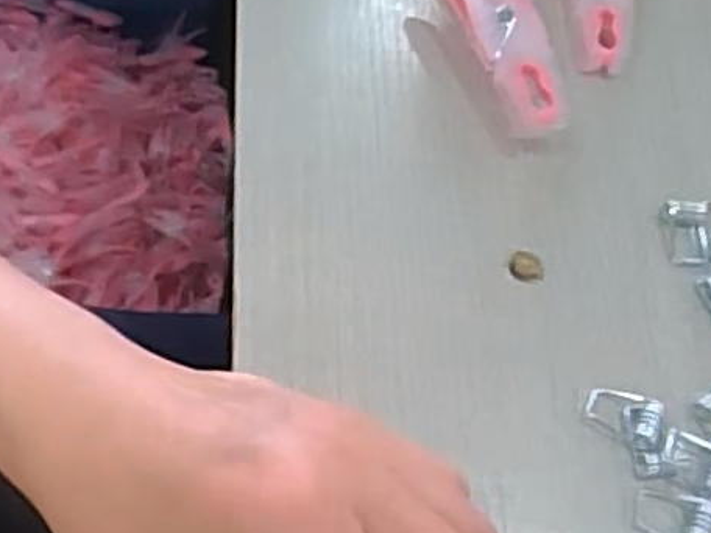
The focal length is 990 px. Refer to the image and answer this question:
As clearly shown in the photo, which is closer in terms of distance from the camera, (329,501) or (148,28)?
(329,501)

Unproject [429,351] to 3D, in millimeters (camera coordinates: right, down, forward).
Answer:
(23, 27, 309)

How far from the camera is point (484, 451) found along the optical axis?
0.293 metres

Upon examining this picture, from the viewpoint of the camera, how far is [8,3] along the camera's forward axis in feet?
3.794

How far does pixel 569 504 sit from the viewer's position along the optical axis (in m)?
0.289

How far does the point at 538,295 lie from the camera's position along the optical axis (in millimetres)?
322

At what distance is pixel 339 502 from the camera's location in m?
0.221

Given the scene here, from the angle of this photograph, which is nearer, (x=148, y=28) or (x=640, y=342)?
(x=640, y=342)

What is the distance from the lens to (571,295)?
1.062 ft

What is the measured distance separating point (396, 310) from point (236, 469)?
102mm

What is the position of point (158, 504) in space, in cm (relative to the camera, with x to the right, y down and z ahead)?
(-4.7, 5.6, 23.0)

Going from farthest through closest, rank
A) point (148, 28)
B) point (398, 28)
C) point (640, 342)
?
point (148, 28), point (398, 28), point (640, 342)

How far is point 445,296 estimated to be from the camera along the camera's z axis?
317 mm

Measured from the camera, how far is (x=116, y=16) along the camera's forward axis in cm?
118.7

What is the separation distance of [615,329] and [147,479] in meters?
0.162

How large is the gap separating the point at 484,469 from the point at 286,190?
11.4 cm

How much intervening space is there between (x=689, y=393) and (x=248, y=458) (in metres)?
0.154

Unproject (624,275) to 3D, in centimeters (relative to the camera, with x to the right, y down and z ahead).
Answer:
(8.9, 0.3, 33.0)

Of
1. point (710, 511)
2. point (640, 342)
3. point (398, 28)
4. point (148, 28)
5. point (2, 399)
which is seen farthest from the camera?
point (148, 28)

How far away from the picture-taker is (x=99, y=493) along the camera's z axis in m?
0.237

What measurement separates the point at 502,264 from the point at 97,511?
15.4cm

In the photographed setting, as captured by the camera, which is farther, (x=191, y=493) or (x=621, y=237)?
(x=621, y=237)

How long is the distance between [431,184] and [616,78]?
85 mm
